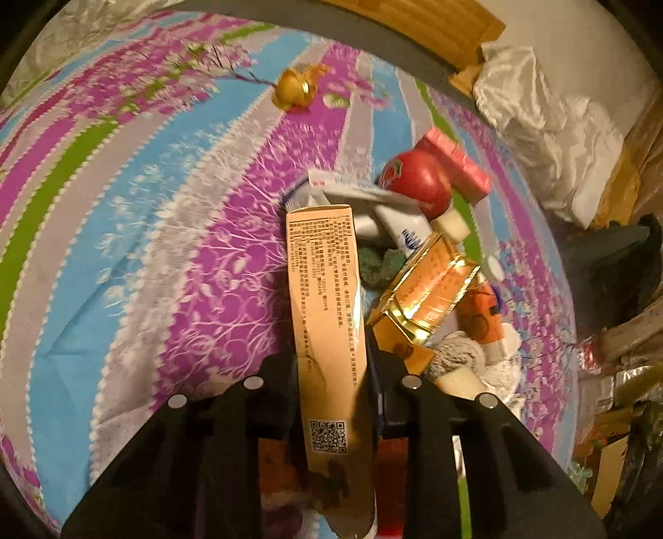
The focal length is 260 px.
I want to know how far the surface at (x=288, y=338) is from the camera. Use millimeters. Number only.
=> 152
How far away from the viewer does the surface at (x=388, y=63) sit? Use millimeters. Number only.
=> 528
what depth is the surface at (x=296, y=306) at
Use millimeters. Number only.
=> 100
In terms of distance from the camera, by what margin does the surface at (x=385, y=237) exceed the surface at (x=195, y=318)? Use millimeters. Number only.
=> 46
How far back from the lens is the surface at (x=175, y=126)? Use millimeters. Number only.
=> 182
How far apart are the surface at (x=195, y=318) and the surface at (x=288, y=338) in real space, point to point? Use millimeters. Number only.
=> 59
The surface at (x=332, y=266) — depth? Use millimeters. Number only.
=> 102
